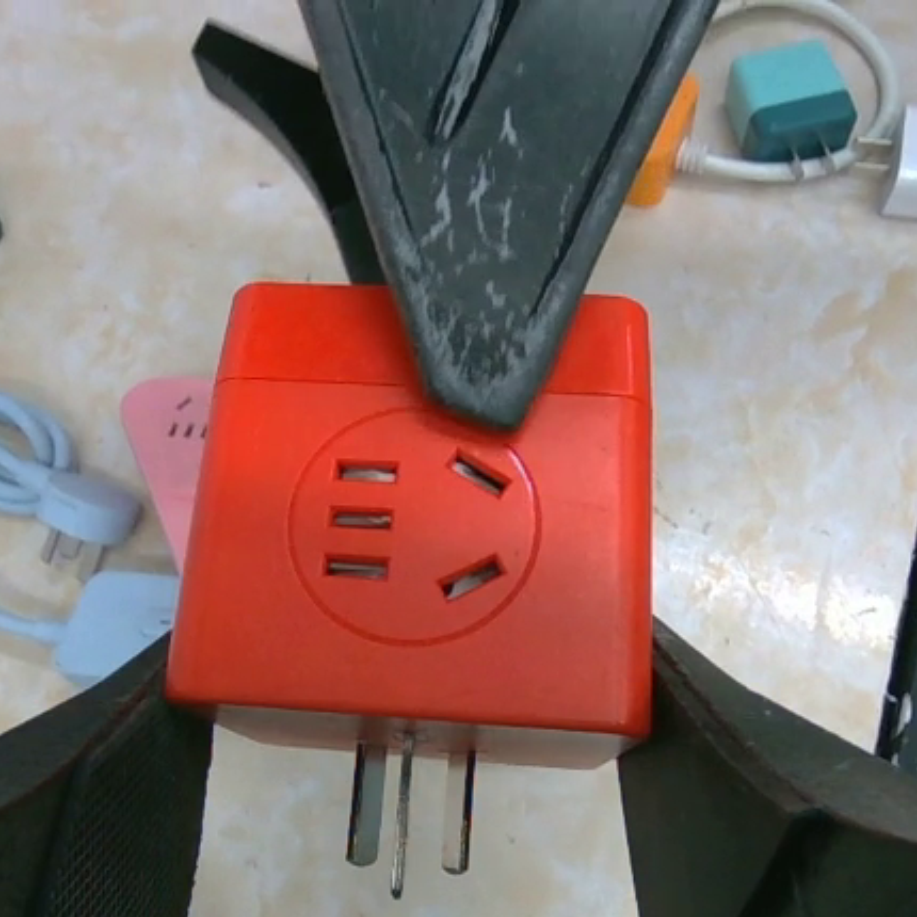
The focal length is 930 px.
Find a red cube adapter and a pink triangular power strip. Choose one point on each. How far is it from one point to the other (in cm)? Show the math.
Red cube adapter: at (414, 591), depth ~ 11.1 cm
Pink triangular power strip: at (169, 399), depth ~ 35.6 cm
Gap in the image plane ~ 11.0 cm
Depth gap = 35.6 - 11.1 = 24.5 cm
Straight-line distance = sqrt(gap in the image plane**2 + depth gap**2) = sqrt(11.0**2 + 24.5**2) = 26.9 cm
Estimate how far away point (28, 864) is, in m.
0.07
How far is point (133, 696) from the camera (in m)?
0.10
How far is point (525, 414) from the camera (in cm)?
11.4
